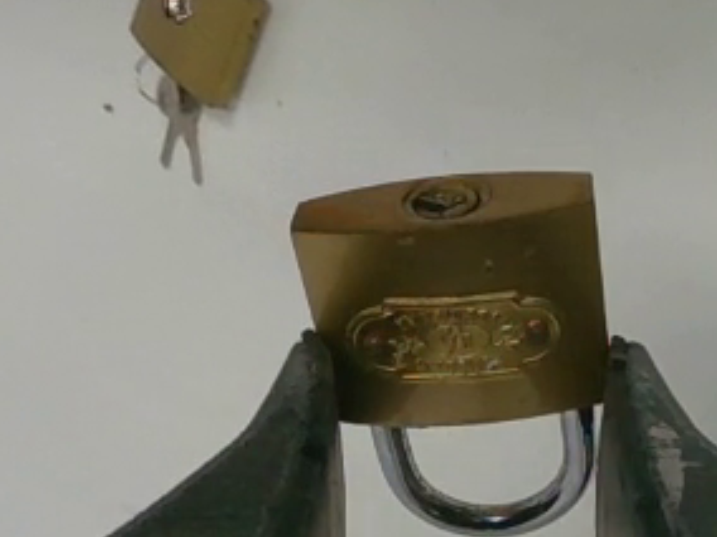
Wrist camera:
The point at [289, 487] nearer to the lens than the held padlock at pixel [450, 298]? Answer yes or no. Yes
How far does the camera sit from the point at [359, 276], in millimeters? Depth: 132 mm.
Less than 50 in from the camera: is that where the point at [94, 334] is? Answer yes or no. Yes
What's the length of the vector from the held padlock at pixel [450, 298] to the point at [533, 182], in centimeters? It's about 1.8 cm.
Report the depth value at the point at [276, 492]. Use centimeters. 9.2 cm.
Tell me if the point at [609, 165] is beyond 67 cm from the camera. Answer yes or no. No
